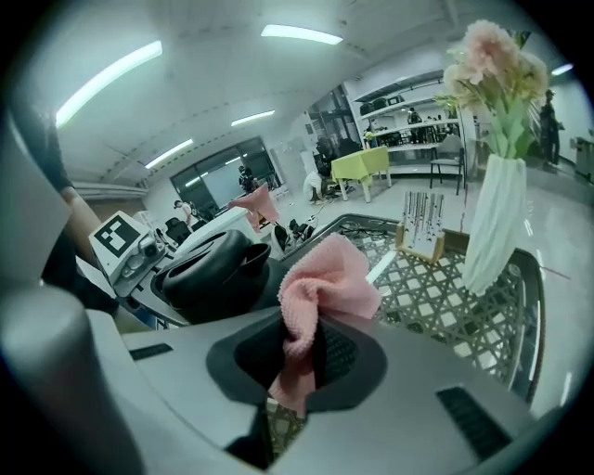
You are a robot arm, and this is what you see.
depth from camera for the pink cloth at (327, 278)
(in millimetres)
95 mm.

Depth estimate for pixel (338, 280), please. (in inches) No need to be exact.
4 in.

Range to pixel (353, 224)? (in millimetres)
470 mm.

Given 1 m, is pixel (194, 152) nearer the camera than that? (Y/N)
N.

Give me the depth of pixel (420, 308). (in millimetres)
182 mm.

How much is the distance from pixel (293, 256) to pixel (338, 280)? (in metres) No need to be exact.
0.37 m.

